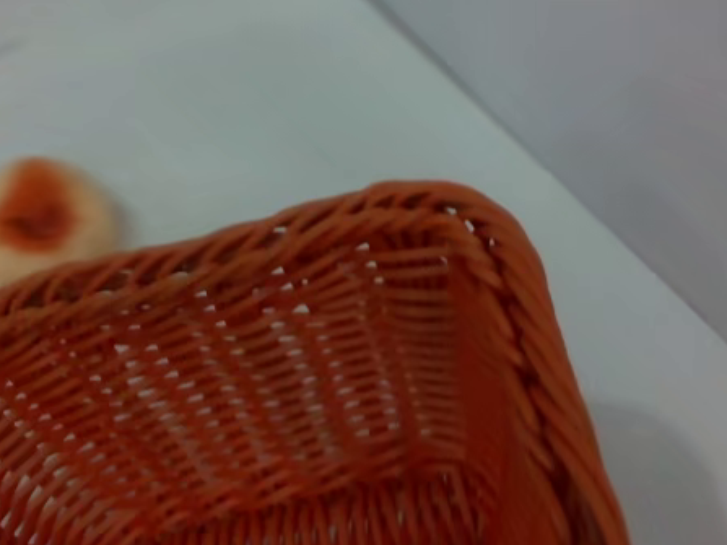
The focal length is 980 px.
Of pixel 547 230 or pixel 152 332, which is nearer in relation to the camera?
pixel 152 332

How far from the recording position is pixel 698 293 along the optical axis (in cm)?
35.4

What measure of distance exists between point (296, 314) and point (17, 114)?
0.877 feet

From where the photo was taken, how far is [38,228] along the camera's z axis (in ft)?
1.222

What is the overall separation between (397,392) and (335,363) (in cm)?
2.3

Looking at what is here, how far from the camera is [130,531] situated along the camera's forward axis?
1.046 ft

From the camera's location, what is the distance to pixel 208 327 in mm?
278

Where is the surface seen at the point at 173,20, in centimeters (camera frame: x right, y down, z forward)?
(-10.0, -13.3, 51.8)

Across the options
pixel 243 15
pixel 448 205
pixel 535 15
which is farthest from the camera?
pixel 243 15

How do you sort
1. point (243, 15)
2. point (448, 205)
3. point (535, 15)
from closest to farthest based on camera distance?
point (448, 205), point (535, 15), point (243, 15)

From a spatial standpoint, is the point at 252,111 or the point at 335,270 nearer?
the point at 335,270

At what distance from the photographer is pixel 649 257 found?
37.4 cm

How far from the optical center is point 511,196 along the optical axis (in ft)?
1.344

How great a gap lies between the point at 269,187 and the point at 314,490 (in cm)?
15.3

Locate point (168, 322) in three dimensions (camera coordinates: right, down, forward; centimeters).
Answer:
(-5.5, 1.4, 27.5)

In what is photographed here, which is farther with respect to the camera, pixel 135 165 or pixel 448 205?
pixel 135 165

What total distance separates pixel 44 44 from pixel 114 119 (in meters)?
0.081

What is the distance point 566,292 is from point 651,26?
0.109 meters

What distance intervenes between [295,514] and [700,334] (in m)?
0.157

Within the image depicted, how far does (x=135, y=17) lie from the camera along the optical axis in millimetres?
524

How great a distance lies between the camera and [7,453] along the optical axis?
0.952 ft

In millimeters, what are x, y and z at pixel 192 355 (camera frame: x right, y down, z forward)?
(-49, 24, 284)

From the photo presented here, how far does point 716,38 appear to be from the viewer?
282 mm
